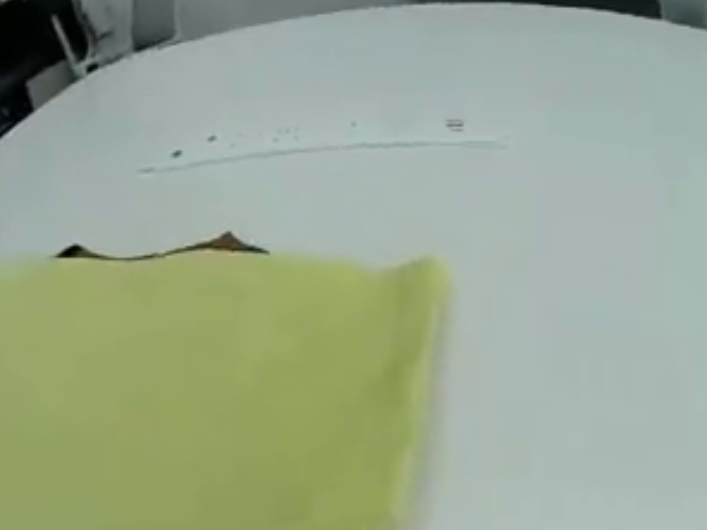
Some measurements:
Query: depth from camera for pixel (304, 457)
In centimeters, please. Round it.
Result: 16cm.
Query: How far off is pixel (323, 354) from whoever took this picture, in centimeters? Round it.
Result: 20cm.
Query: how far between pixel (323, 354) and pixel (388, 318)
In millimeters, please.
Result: 32mm.
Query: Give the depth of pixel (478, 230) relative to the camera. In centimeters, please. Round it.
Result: 27cm.
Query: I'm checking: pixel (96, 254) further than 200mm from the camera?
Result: Yep.
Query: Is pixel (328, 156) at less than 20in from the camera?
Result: Yep.
